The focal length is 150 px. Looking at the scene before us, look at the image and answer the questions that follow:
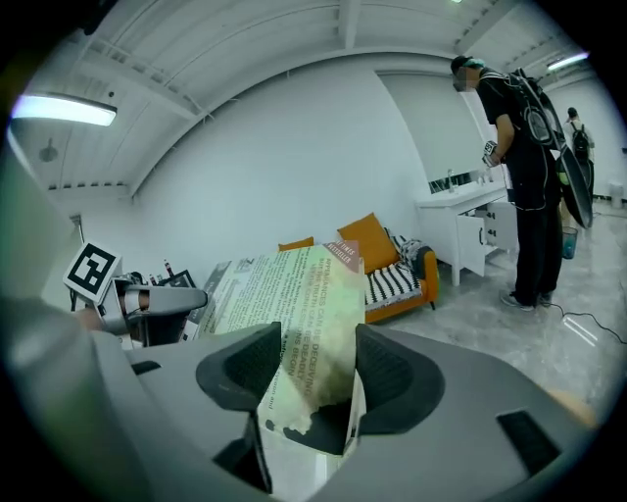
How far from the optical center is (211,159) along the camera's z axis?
136.3cm

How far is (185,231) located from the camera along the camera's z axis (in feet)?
5.203

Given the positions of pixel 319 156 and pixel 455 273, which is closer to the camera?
pixel 455 273

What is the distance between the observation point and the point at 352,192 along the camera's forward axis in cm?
140.0

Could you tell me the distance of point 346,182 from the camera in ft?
4.530

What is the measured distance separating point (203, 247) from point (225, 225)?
1.588 ft

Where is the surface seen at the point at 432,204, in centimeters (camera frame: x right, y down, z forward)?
(102.6, -42.5, 111.7)

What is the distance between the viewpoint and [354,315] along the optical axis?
0.108 meters

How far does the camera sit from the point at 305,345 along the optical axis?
106 mm

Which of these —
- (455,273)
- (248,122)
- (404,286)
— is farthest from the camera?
(248,122)

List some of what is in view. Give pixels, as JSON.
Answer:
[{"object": "person", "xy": [514, 166]}]

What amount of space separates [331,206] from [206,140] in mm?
1767

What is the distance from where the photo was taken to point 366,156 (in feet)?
4.280

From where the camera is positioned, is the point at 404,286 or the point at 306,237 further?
the point at 306,237

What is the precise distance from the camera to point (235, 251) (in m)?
1.610

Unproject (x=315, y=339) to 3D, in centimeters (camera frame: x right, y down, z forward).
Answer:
(-0.2, 6.9, 10.6)

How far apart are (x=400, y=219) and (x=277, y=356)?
5.436ft

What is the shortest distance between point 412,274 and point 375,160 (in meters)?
1.141
